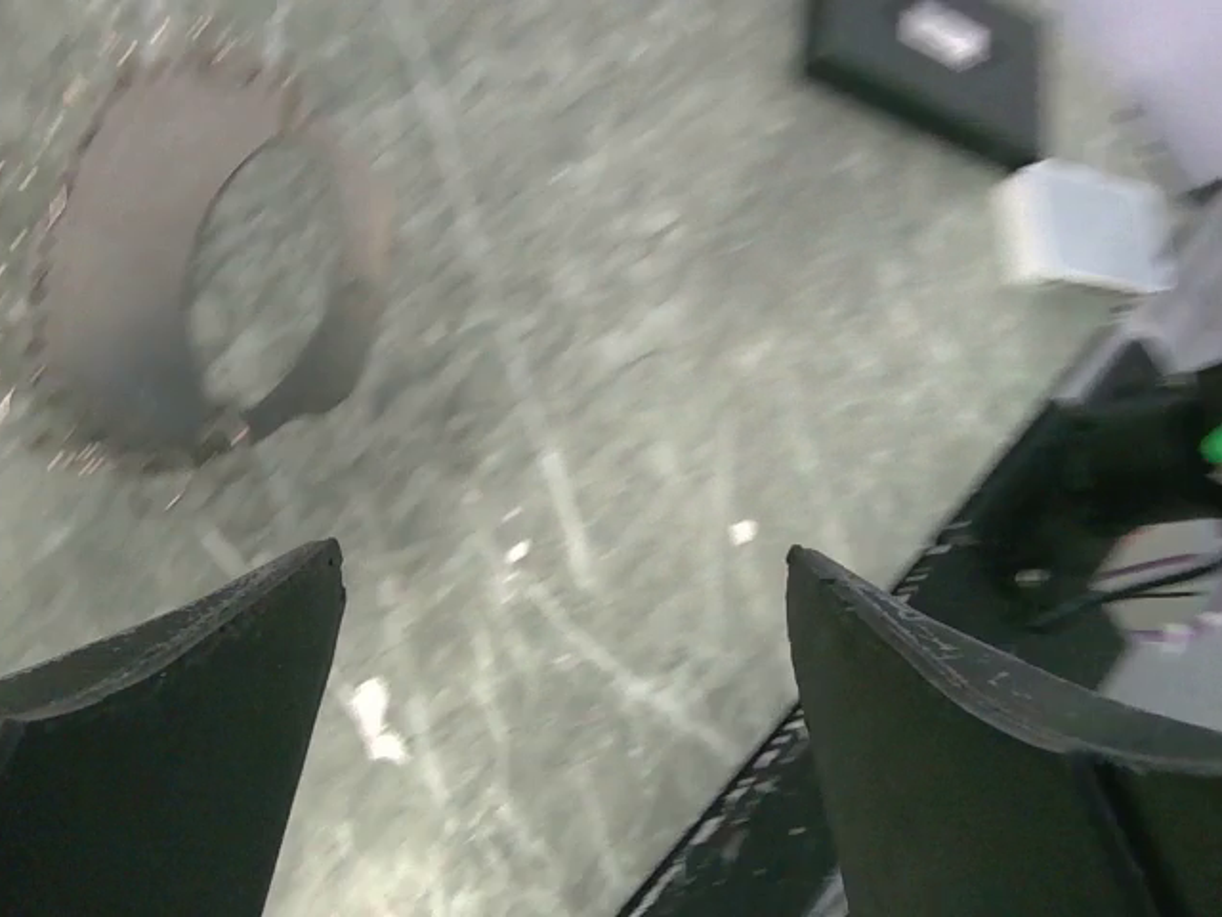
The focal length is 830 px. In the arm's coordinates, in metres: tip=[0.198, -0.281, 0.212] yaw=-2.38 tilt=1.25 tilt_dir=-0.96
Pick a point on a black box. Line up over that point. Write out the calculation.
Black box: at (938, 58)
Where the gripper would land: (381, 653)
Error right in the picture ≈ 0.261 m
Error up in the picture ≈ 0.329 m
Picture right, in the arm's axes = (cos(yaw), sin(yaw)) = (cos(-2.38), sin(-2.38)) = (-0.724, -0.690)
Picture up, in the arm's axes = (-sin(yaw), cos(yaw)) = (0.690, -0.724)
Move = error right × picture right + error up × picture up = 0.261 × (-0.724, -0.690) + 0.329 × (0.690, -0.724) = (0.038, -0.418) m
Goal = tip + move = (0.198, -0.281) + (0.038, -0.418) = (0.236, -0.699) m
Length of the move = √(0.038² + (-0.418)²) = 0.420 m
Lined up before moving (within 0.02 m)? 0.420 ≥ 0.02, so no
